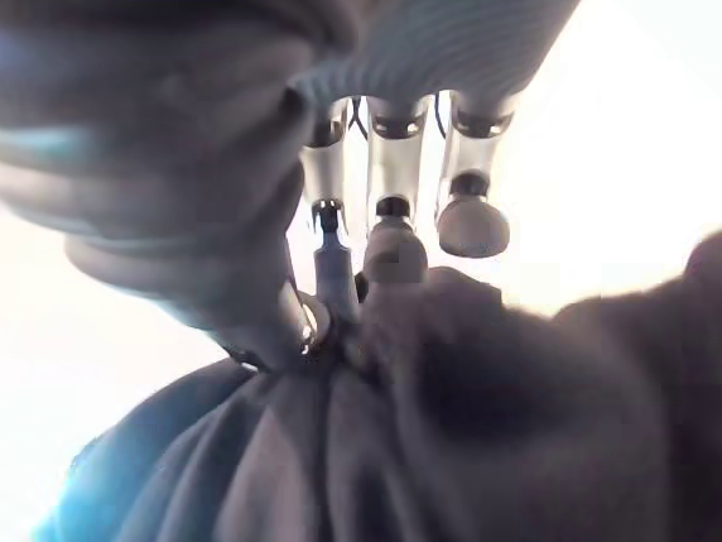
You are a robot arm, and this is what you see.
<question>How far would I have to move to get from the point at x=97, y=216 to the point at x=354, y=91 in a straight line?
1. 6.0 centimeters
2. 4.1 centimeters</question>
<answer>1.</answer>
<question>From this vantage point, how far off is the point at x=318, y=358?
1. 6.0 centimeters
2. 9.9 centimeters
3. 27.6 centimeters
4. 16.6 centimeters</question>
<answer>2.</answer>
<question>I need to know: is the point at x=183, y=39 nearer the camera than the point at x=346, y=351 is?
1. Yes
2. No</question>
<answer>1.</answer>
